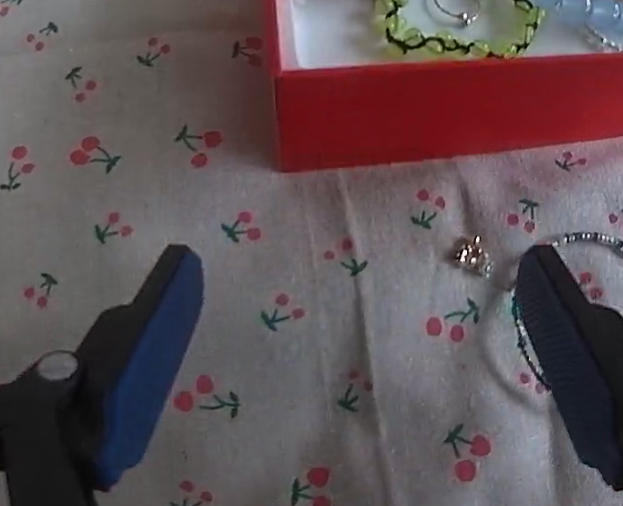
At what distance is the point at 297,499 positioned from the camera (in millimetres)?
150

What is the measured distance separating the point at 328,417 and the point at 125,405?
87mm

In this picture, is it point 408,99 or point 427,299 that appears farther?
point 427,299

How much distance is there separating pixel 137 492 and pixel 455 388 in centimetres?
9.9

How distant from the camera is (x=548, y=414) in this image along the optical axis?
0.157 meters

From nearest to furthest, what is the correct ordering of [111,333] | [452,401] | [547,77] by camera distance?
1. [111,333]
2. [547,77]
3. [452,401]

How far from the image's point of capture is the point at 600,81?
0.140m

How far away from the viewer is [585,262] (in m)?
0.170

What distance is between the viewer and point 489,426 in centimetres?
15.6

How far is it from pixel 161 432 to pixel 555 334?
0.113m

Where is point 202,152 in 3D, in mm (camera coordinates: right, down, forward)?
(-36, -31, 174)

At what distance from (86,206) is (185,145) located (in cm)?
3.8

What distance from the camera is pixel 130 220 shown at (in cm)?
16.6

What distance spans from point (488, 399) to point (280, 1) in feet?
0.437

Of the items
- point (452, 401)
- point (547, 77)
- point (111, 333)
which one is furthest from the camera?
point (452, 401)

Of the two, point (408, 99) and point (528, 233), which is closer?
point (408, 99)

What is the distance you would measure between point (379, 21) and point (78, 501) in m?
0.144

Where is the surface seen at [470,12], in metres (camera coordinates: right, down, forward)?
(0.050, -0.074, 0.155)

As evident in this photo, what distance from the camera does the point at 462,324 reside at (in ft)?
0.542

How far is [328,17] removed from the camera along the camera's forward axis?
5.95 inches

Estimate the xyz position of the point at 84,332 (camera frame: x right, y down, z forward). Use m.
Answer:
(-0.068, 0.027, 0.158)

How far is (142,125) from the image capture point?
0.576 ft

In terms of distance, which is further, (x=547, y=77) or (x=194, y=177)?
(x=194, y=177)
